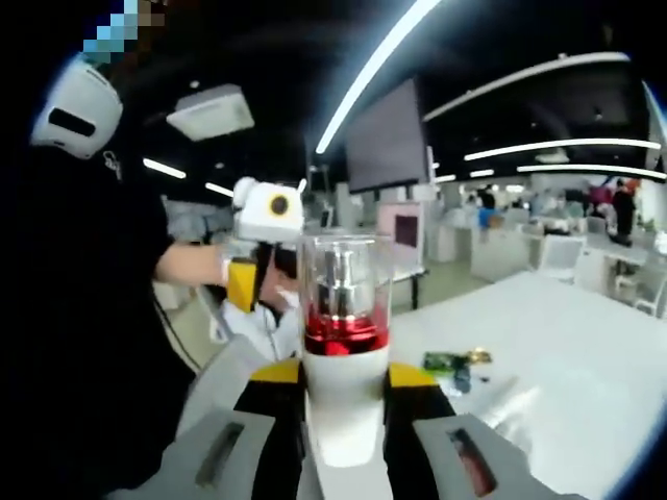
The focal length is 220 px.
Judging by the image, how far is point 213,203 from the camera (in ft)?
12.94

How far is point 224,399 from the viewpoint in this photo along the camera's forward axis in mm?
237

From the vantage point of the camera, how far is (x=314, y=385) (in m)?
0.09

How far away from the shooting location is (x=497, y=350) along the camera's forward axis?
0.44 m

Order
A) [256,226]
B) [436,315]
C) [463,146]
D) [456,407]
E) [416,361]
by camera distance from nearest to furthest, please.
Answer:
1. [256,226]
2. [456,407]
3. [416,361]
4. [436,315]
5. [463,146]

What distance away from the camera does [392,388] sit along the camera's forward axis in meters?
0.08

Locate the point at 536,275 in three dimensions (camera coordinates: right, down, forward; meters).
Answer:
(0.999, 0.077, 0.845)

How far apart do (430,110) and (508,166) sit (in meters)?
2.00

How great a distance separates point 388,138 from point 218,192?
4.51 m

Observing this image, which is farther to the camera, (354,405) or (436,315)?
(436,315)

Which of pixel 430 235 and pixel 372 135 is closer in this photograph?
pixel 372 135

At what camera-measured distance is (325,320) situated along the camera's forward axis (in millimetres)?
81

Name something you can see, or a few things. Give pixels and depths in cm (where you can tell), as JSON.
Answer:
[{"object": "table", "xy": [564, 332]}, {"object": "white pump bottle", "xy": [342, 400], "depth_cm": 8.3}]

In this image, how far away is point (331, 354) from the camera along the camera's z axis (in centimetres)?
8.0

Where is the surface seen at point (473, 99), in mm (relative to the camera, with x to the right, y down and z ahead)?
(1921, -2441, 2252)

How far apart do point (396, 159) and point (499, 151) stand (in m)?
4.40

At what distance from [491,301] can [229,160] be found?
4385 mm

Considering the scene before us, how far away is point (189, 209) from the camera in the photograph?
11.965 feet
